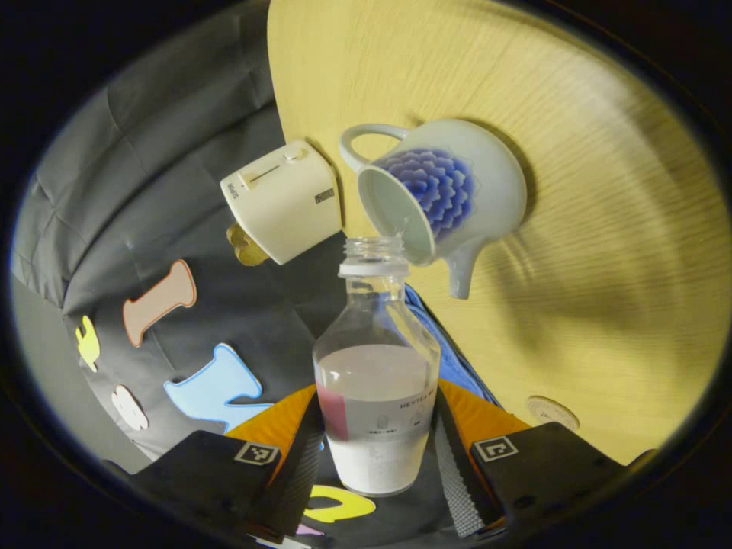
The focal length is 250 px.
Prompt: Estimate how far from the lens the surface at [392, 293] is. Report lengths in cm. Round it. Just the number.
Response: 10

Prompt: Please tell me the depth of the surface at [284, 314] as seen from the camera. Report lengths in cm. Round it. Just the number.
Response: 50

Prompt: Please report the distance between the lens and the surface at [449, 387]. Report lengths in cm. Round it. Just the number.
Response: 12

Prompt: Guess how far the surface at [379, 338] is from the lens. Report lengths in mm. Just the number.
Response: 96

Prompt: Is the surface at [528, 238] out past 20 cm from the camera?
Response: no

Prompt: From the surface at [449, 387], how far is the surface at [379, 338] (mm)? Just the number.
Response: 63

